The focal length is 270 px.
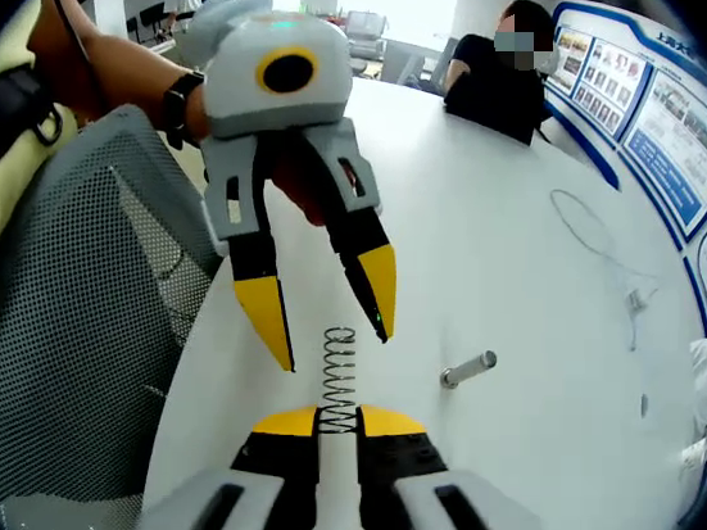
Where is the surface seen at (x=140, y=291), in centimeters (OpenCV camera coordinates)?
(-16.8, 1.9, 16.5)

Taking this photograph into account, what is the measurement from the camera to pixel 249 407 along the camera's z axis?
0.160 m

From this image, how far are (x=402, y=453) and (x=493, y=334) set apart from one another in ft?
0.622

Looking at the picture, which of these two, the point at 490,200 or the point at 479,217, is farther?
the point at 490,200

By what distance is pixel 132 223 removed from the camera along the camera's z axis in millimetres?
154

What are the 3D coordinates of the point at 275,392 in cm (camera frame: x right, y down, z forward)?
(-5.5, 8.9, 17.0)

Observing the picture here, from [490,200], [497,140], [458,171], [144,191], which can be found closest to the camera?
[144,191]

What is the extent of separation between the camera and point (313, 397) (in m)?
0.171

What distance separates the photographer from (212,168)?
0.382 feet

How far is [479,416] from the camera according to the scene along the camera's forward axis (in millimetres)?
174

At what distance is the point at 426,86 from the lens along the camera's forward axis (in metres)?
1.012

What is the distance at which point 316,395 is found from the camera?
17.2cm

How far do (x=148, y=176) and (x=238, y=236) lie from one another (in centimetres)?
12.1

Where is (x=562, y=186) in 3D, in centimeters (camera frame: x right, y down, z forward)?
(43.8, -16.9, 42.4)

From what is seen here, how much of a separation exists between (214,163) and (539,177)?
537 millimetres

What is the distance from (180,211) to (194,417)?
16.3 centimetres

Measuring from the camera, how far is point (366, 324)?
0.209m

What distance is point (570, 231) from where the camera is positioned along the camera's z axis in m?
0.337

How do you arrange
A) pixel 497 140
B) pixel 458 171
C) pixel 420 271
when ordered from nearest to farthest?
pixel 420 271
pixel 458 171
pixel 497 140

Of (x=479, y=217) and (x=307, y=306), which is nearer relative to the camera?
(x=307, y=306)

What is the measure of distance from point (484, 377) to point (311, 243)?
0.195 m

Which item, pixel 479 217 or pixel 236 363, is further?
pixel 479 217

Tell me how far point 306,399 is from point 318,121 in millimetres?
175
